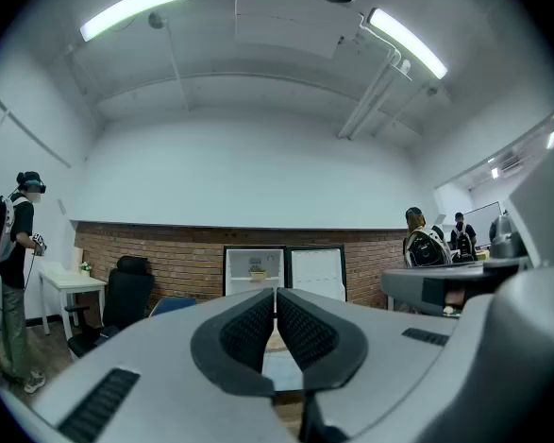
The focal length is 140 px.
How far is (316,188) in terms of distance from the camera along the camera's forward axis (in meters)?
1.53

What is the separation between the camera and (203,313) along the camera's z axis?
6.6 cm

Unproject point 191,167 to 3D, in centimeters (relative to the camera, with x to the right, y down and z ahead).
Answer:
(-91.3, -57.0, 131.7)

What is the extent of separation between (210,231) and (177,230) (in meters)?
0.36

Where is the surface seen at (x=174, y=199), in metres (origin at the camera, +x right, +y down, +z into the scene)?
(-1.016, -0.209, 1.214)

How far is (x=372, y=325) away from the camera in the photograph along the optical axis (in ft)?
0.17

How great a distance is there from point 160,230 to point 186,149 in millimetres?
939

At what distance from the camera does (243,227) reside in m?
1.29

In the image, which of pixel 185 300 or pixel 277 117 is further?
pixel 277 117

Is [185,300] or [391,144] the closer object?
[185,300]

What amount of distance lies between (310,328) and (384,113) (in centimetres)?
279.6

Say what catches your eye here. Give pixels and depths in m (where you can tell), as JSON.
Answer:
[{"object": "low brick wall", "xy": [172, 257], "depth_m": 1.211}, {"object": "white desk", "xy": [68, 281]}, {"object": "open fridge", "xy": [251, 255]}, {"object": "black office chair", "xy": [124, 296]}]

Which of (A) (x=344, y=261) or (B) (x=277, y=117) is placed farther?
(B) (x=277, y=117)

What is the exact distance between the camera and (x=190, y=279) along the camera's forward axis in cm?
120.2

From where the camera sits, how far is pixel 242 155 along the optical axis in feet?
4.78

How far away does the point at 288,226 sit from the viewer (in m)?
1.37

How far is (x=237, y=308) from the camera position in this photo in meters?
0.07

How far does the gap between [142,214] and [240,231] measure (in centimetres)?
103.6
